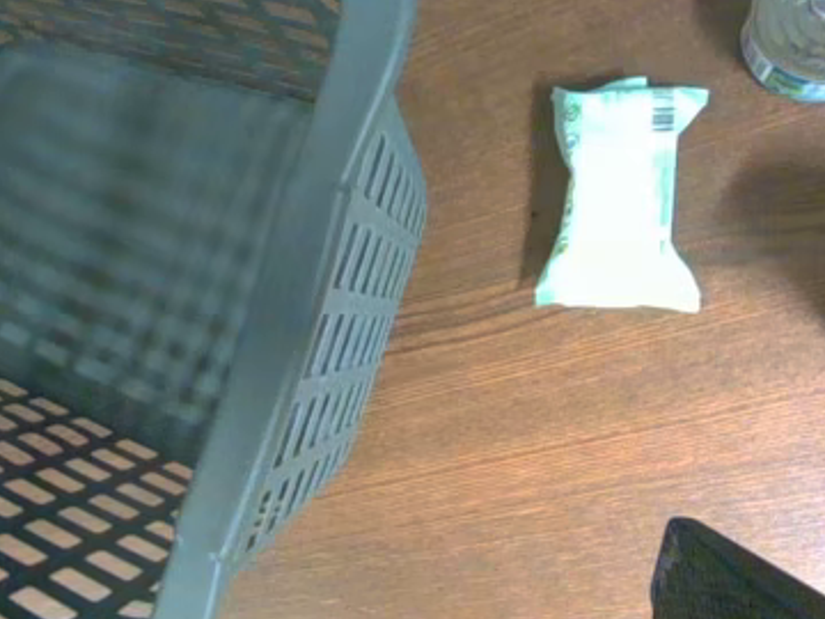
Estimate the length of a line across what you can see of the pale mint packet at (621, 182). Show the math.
Actual size ≈ 12.4 cm
Edge pixels: (617, 305), (626, 79)
Apparent size = √((626 − 617)² + (305 − 79)²) = 226 px
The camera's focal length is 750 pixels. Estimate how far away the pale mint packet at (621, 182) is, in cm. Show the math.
Distance from the camera = focal length × actual size / apparent size = 750 × 12.4 / 226 = 41.2 cm
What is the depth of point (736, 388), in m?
0.39
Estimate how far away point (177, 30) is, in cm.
40.0
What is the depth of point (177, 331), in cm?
48.3
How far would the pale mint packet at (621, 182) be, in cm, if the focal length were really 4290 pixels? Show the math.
Distance from the camera = focal length × actual size / apparent size = 4290 × 12.4 / 226 = 235.4 cm
